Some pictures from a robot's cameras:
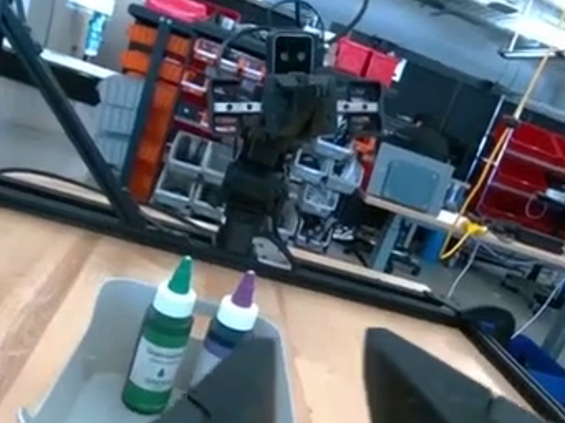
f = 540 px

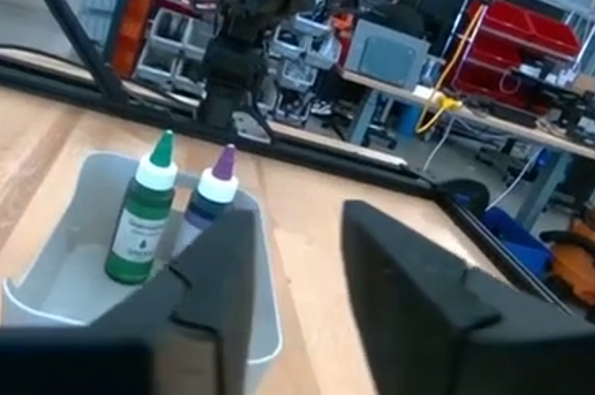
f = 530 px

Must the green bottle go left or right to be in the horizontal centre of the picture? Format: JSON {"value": "right"}
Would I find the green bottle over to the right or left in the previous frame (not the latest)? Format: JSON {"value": "left"}
